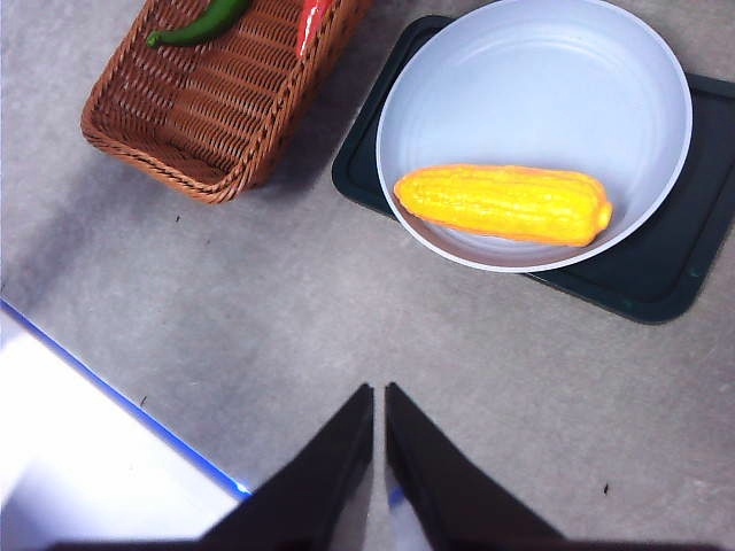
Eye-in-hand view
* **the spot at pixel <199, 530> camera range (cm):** 37.5
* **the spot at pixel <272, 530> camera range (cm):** 6.6
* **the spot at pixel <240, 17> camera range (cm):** 47.4
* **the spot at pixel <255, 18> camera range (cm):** 47.0
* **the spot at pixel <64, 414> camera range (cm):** 44.6
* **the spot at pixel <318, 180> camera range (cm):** 41.9
